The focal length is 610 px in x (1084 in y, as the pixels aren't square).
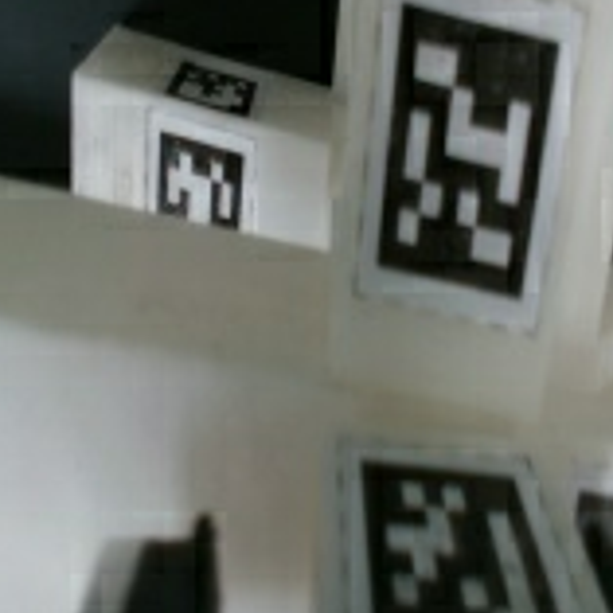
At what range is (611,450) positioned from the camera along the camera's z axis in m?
0.087

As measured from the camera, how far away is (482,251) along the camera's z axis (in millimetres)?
82

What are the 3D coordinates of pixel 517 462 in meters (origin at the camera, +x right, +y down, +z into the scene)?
(0.028, 0.012, 0.080)

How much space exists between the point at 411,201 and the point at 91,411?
0.046 meters

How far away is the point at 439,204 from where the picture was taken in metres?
0.080

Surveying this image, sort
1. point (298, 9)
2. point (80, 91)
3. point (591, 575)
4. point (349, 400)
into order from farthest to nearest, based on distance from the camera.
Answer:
1. point (298, 9)
2. point (80, 91)
3. point (349, 400)
4. point (591, 575)

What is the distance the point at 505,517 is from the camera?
0.073 m

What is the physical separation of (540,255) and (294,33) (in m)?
0.102

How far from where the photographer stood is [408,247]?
8.2cm

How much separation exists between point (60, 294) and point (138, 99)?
0.207 ft

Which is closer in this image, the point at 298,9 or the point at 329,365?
the point at 329,365

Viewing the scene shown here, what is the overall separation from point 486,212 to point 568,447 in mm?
24

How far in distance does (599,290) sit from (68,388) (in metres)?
0.076

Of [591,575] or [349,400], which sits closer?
[591,575]

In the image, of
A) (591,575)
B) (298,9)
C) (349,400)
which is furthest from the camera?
(298,9)

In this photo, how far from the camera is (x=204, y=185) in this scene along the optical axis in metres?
0.152

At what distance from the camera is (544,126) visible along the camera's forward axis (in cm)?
7.7

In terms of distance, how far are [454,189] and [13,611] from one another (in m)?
0.070

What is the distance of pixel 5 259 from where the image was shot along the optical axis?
0.094m

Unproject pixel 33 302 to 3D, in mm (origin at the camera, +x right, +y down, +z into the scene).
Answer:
(-37, 0, 88)

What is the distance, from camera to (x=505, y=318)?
8.4cm

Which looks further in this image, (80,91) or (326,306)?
(80,91)

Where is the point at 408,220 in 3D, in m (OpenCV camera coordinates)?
(0.013, -0.006, 0.081)
